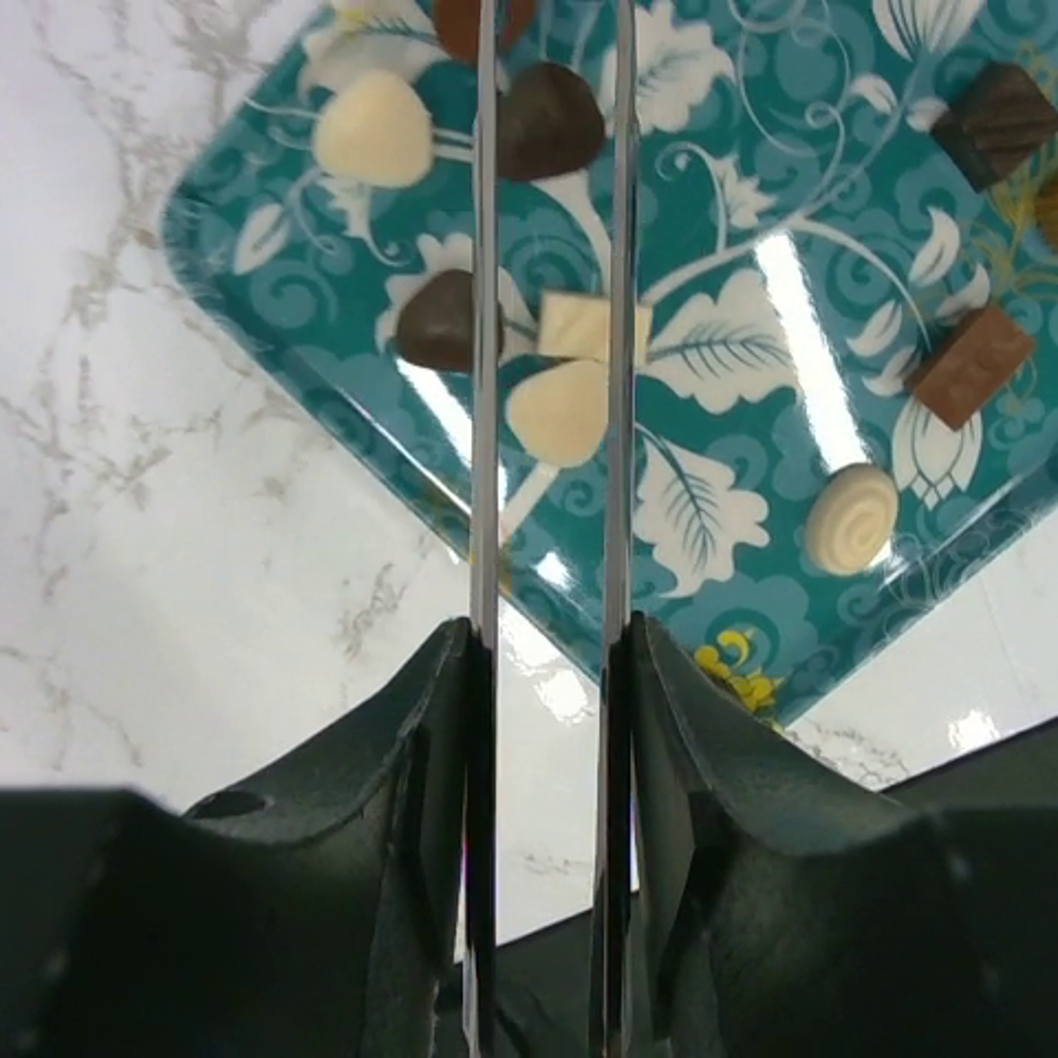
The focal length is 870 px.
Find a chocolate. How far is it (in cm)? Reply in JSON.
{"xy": [1003, 120], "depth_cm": 24.7}
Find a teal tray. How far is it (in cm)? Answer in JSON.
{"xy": [814, 243], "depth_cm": 27.0}
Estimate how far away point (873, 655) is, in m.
0.30
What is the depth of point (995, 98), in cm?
24.6
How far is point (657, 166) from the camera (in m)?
0.26
